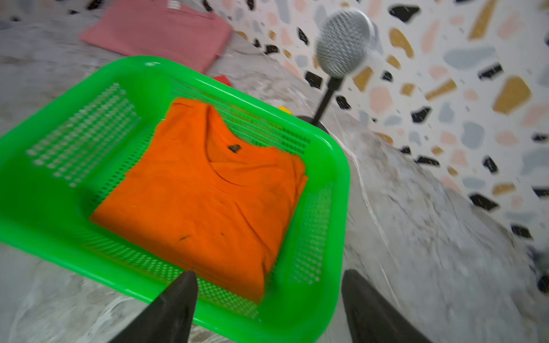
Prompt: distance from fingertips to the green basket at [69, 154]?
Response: 303 mm

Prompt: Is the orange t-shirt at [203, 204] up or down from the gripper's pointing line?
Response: down

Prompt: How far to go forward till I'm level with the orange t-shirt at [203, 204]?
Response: 166 mm

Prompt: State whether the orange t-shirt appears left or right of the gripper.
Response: left

